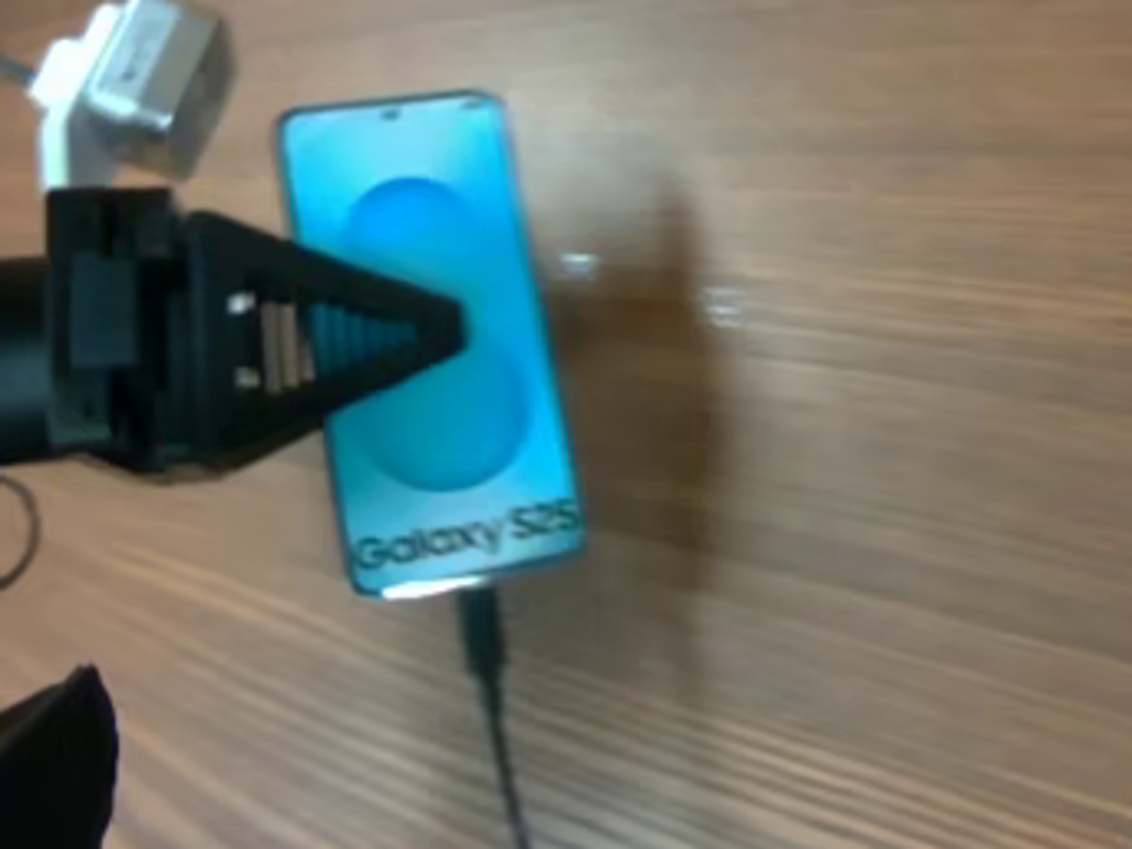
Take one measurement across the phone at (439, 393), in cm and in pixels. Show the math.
Physical size ~ 14.3 cm
Opposite edges: (390, 100), (472, 582)
Size in the image = sqrt((472 - 390)**2 + (582 - 100)**2) = 489 px
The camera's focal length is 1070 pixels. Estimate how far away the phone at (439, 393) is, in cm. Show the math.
Distance from the camera = focal length * physical size / size in the image = 1070 * 14.3 / 489 = 31.3 cm
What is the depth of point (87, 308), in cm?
24.6
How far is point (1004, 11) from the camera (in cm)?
31.8
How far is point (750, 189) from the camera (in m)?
0.352
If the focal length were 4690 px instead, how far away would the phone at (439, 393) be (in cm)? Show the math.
Distance from the camera = focal length * physical size / size in the image = 4690 * 14.3 / 489 = 137.2 cm
